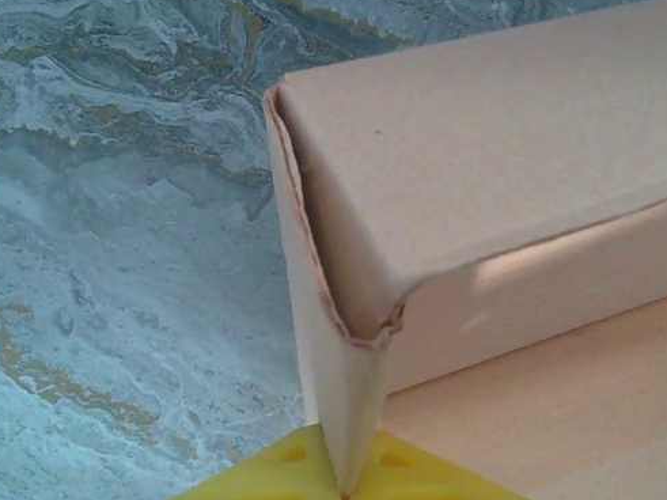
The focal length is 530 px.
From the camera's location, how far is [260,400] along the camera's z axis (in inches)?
6.34

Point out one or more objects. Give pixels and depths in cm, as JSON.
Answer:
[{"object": "box", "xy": [506, 169], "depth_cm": 5.8}]

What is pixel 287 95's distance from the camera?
0.222ft

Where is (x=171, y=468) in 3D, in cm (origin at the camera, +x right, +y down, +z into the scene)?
(-4.9, 6.6, 15.9)

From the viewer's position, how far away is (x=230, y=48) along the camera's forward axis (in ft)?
0.520

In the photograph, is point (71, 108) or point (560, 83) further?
point (71, 108)

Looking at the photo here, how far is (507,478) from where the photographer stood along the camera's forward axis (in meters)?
0.133

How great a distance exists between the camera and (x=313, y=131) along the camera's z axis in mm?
62

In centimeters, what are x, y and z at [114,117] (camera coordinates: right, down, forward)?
(-6.4, -3.9, 15.6)

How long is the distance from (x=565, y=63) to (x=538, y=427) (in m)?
0.103

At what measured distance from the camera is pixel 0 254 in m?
0.154

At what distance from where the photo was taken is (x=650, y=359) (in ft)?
0.500

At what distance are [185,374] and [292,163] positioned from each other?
11.3 cm

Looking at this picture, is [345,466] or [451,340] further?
[451,340]

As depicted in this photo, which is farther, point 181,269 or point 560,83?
point 181,269

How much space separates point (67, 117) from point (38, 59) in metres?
0.018

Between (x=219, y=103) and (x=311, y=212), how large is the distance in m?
0.106

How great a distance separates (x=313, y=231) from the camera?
65 mm
